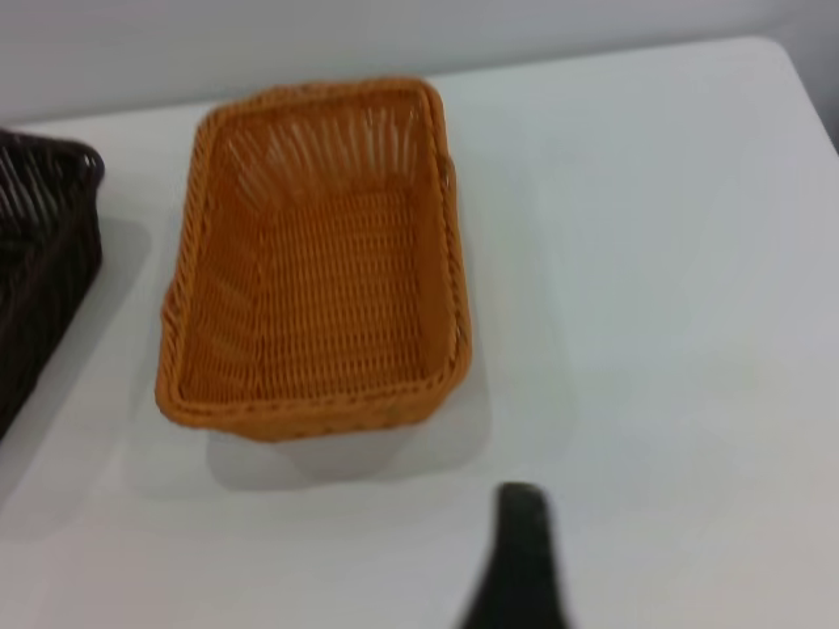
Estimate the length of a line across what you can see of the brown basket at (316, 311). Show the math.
Actual span ≈ 19.2 cm
Opposite edges: (176, 273), (460, 247)
Span in pixels = √((460 − 176)² + (273 − 247)²) = 285 px
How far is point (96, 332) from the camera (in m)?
0.624
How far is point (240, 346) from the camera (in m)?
0.577
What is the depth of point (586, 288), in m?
0.590
